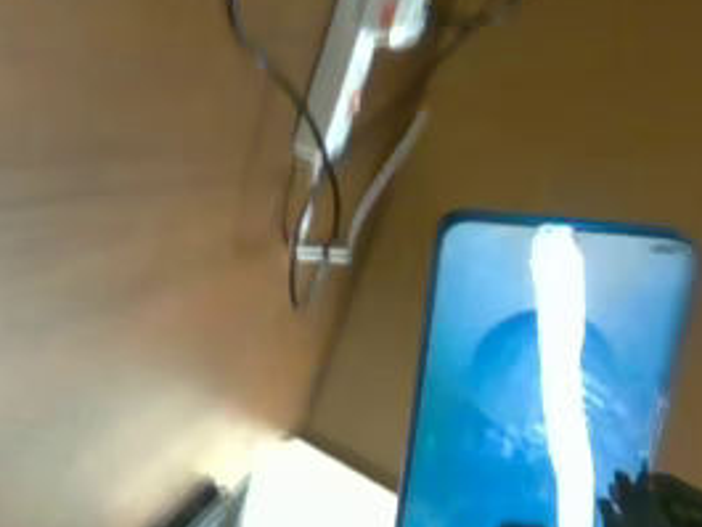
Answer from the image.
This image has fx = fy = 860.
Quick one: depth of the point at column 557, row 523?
approx. 309 millimeters
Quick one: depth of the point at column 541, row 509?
approx. 308 millimeters
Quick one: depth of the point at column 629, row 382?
approx. 292 millimeters
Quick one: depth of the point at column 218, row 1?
approx. 462 millimeters
